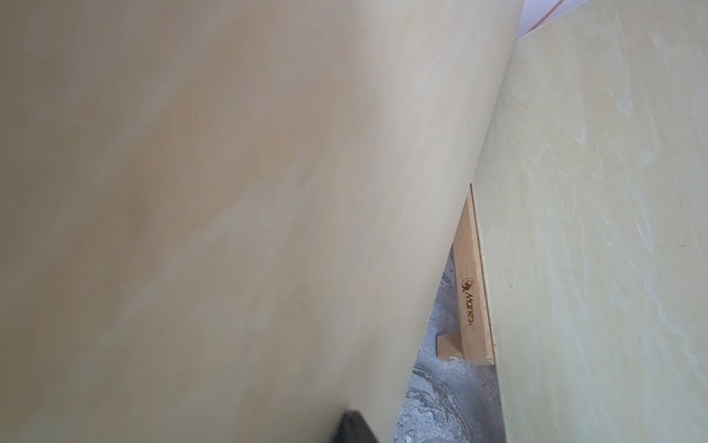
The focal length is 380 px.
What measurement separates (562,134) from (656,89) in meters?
0.060

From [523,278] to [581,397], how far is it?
0.084 meters

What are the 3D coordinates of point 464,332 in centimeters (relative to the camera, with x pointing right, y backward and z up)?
(8.4, -33.4, -8.4)

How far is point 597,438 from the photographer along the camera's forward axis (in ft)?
0.893

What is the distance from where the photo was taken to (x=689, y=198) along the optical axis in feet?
0.950

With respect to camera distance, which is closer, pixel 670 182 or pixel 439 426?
pixel 670 182

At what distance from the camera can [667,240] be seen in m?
0.286

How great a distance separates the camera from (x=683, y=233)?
0.284 m

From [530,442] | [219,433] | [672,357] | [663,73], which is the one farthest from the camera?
[663,73]

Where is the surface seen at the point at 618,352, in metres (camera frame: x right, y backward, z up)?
(0.160, -0.278, -0.076)

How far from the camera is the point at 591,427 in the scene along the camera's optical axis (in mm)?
275

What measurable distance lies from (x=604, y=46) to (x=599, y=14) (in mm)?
35

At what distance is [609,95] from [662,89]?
0.100 feet

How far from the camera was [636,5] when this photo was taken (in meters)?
0.368

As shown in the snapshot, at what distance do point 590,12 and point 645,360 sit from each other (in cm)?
28.5

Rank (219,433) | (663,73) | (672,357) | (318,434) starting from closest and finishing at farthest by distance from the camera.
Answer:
(219,433), (318,434), (672,357), (663,73)

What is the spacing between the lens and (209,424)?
56 mm

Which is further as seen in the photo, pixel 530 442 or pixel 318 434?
pixel 530 442

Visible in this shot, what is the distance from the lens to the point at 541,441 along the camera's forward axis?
0.291 m

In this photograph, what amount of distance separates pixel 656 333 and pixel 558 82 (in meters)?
0.212

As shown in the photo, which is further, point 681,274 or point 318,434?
point 681,274

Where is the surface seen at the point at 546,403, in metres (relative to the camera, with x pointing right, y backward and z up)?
(0.126, -0.294, -0.116)

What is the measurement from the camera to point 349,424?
8.6cm
